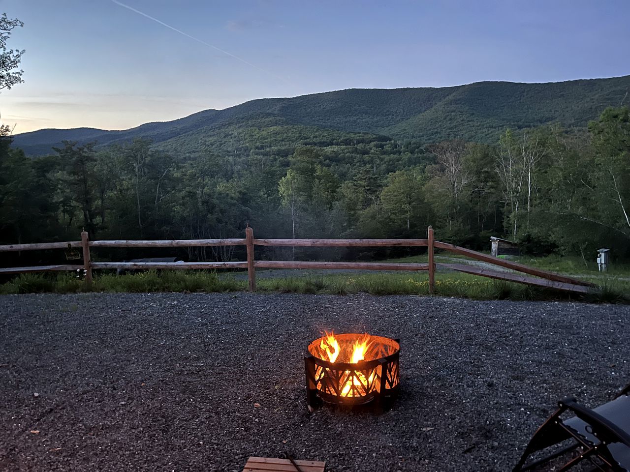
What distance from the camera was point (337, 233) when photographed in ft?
110

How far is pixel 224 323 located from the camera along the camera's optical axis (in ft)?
16.3

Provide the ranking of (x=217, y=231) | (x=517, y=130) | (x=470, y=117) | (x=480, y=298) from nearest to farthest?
(x=480, y=298)
(x=217, y=231)
(x=517, y=130)
(x=470, y=117)

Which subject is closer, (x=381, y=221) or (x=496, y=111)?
(x=381, y=221)

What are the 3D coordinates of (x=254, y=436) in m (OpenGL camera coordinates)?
(-0.35, -1.15, -2.57)

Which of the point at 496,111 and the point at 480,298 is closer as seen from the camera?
the point at 480,298

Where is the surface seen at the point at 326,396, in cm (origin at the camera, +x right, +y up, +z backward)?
(7, -99, -278)

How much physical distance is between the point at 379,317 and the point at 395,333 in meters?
0.63

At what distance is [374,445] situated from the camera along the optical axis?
243 cm

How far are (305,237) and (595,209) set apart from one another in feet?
57.7

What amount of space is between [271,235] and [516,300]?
26.1m

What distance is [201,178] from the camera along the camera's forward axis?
33469 millimetres

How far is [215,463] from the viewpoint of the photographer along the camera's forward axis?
2.31 metres

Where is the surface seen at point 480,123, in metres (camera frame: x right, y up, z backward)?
(20.43, 13.87, -55.50)

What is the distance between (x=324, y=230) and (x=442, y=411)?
3026 centimetres

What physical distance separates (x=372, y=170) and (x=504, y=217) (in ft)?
43.8

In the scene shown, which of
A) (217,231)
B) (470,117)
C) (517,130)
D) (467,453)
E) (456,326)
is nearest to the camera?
(467,453)

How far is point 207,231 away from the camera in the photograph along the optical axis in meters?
30.3

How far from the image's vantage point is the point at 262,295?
6.47 meters

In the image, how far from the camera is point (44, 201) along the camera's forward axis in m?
23.8

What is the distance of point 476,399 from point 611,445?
1.06 meters

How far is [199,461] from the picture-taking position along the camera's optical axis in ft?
7.64

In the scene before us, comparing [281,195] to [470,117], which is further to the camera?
[470,117]
